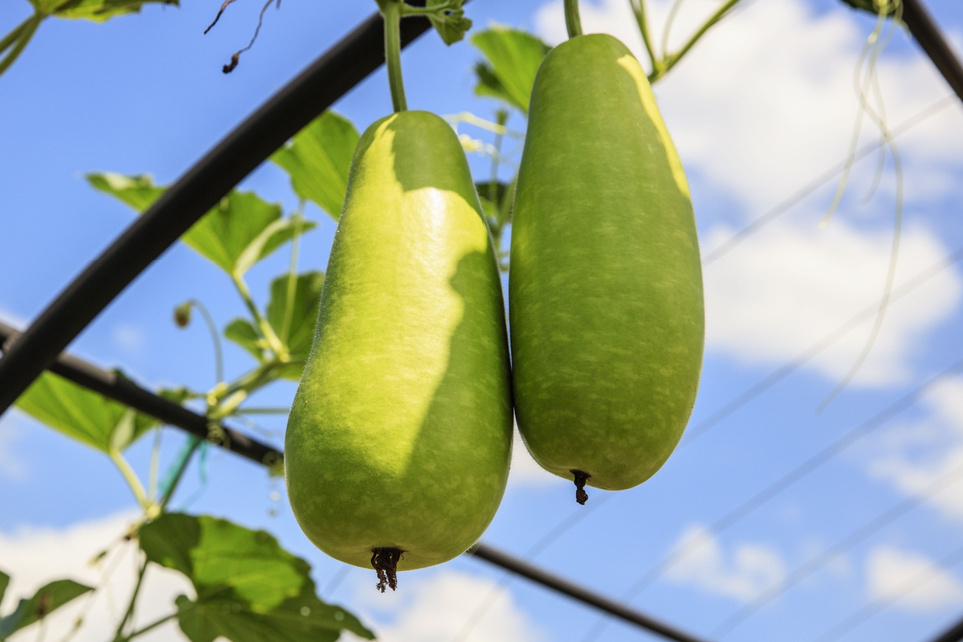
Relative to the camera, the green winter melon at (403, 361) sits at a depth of 65.2 cm.
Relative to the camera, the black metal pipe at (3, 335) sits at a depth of 120.9 cm.
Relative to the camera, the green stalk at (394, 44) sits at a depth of 80.5 cm.
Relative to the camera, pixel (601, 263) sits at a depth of 66.3 cm.
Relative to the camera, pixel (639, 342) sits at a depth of 64.9 cm.
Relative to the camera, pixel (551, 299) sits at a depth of 66.7 cm.
